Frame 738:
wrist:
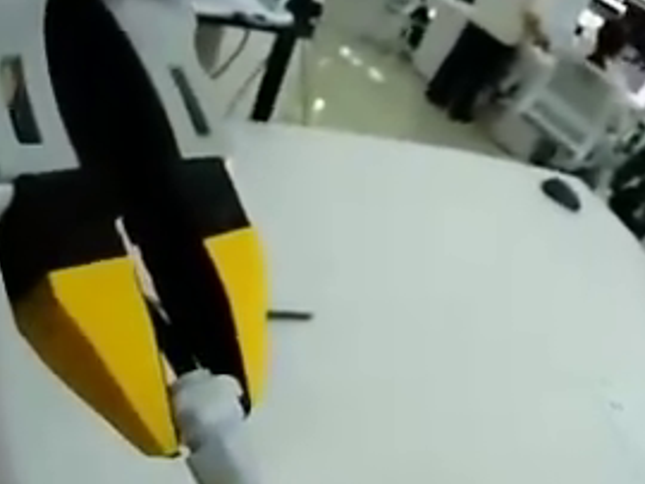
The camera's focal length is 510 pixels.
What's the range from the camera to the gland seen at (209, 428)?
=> That's 4.0 inches.
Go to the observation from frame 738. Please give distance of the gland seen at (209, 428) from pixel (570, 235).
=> Somewhere around 34.3 inches.
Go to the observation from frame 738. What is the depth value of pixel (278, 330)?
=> It's 15.8 inches away.
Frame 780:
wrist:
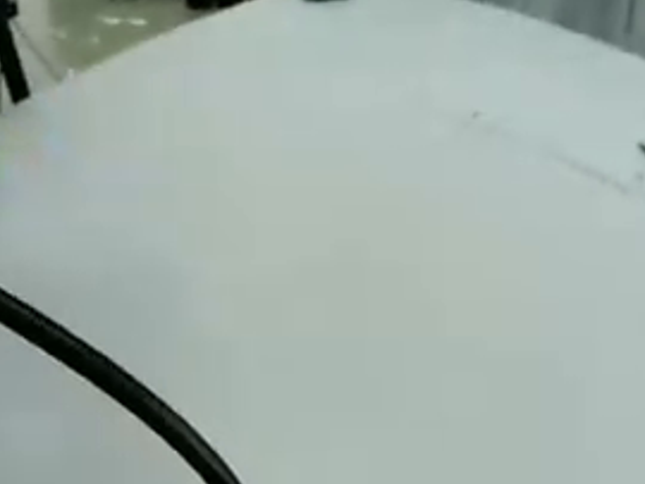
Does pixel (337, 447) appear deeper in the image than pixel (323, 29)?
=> No
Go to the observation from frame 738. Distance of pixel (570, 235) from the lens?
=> Its depth is about 32.8 inches.
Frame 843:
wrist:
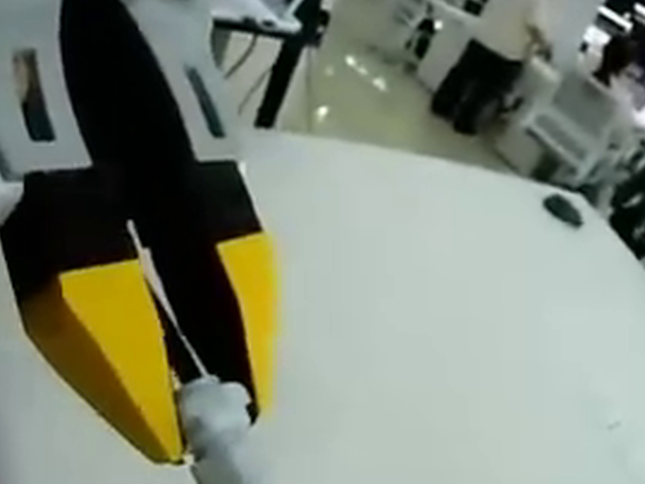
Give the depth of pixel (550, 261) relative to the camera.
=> Estimated at 29.7 inches.
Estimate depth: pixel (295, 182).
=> It's roughly 23.3 inches from the lens.
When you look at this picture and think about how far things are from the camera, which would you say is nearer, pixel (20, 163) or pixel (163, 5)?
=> That's pixel (20, 163).
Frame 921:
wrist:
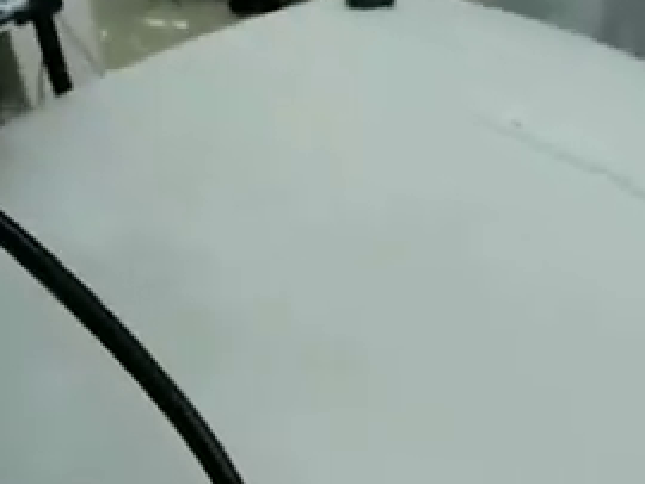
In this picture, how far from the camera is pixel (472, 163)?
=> 18.4 inches.
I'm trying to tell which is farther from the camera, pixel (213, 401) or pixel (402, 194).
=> Pixel (402, 194), by depth.
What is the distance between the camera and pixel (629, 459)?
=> 9.2 inches, roughly.
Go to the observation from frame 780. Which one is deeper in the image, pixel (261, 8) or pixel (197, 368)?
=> Probably pixel (261, 8).
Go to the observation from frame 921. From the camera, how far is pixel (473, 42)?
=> Approximately 31.0 inches.
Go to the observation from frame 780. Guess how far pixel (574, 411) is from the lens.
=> 10.5 inches.
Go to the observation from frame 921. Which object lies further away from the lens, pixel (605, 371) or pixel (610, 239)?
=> Pixel (610, 239), it's more distant.
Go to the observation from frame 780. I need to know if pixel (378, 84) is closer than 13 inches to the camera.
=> No
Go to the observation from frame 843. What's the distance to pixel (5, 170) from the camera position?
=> It's about 3.4 inches away.
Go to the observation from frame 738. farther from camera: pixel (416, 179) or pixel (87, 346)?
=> That's pixel (416, 179).
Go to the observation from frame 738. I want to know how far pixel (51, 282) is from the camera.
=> Close to 3.4 inches.
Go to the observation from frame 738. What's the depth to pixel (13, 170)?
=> The camera is 3.4 inches from pixel (13, 170).
